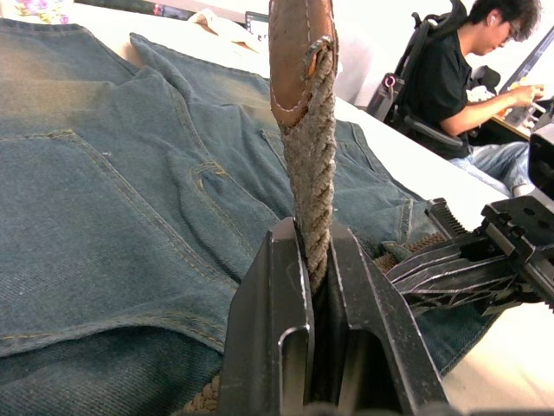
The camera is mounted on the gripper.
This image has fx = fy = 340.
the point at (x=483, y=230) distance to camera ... 19 cm
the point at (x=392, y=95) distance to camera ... 103 cm
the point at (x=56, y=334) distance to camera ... 14 cm
